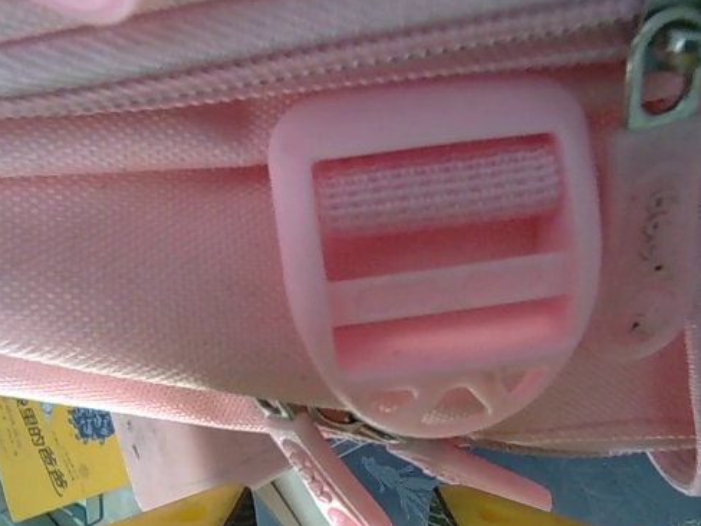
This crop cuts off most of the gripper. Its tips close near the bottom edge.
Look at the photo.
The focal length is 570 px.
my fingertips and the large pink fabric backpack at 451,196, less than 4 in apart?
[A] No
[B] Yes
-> [B]
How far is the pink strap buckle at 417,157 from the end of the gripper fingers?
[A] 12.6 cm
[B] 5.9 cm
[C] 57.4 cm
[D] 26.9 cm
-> [B]
